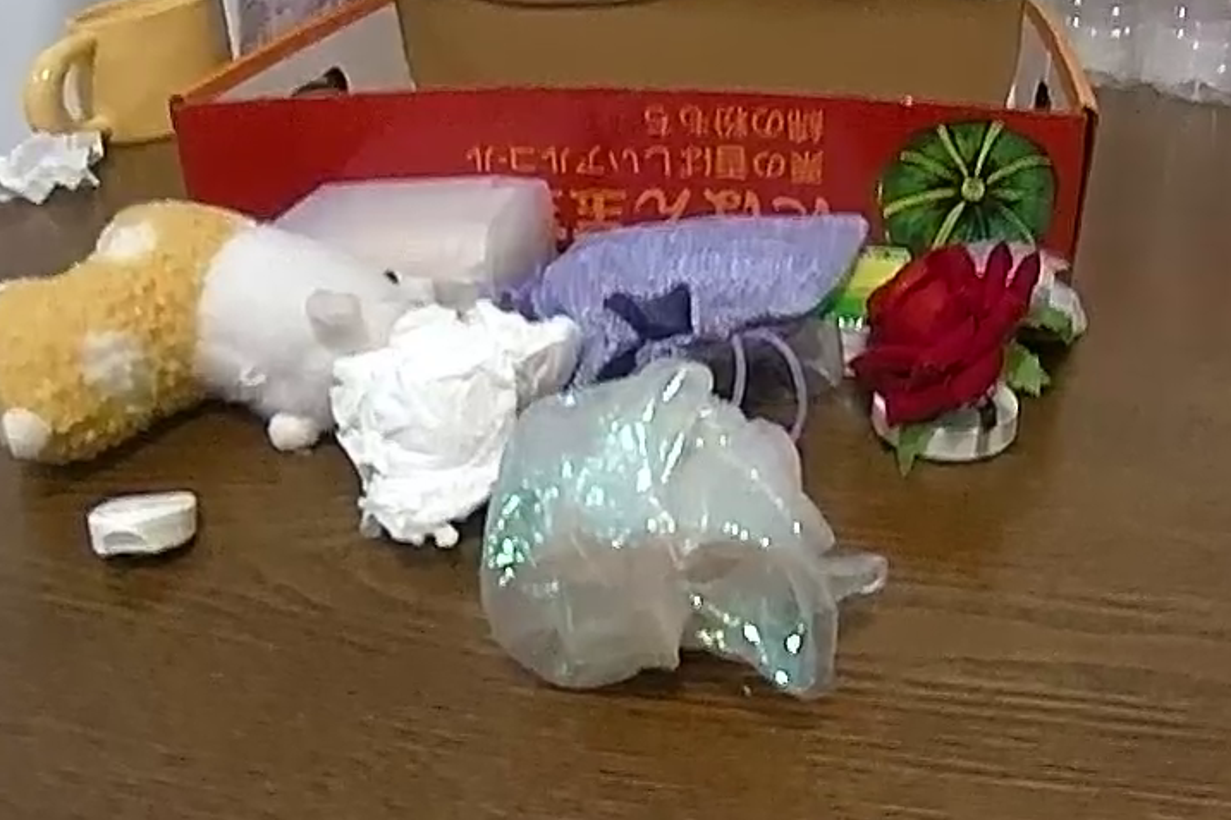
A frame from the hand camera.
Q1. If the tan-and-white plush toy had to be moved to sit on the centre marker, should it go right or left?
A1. Right

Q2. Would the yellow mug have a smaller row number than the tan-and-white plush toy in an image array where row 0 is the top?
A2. Yes

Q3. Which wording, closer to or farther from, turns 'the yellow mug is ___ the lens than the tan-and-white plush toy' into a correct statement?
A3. Farther from

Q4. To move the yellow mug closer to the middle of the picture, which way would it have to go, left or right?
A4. Right

